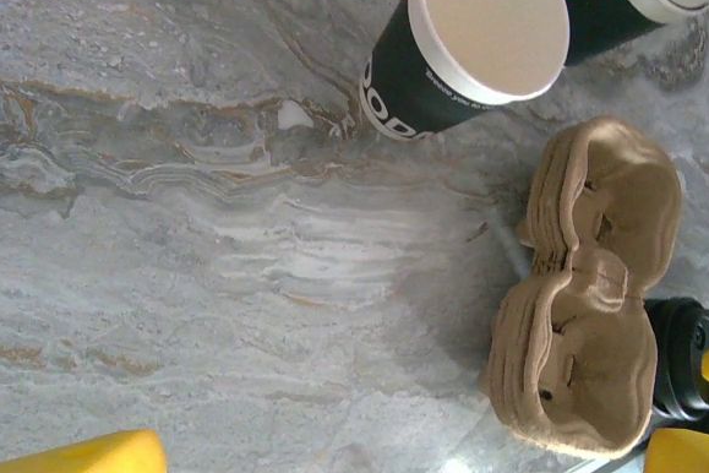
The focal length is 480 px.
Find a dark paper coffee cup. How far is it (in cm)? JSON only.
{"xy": [470, 50], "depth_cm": 21.7}
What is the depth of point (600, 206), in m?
0.359
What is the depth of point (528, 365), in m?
0.264
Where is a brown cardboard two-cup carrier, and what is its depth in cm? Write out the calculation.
Pixel: (587, 315)
Opposite edges: (558, 452), (606, 117)
Size in pixels = sqrt((606 - 558)**2 + (452 - 117)**2) = 338 px
True size ~ 21.1 cm
Distance = focal length * true size / size in pixels = 480 * 21.1 / 338 = 30.0 cm
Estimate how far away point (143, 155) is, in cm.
25.6
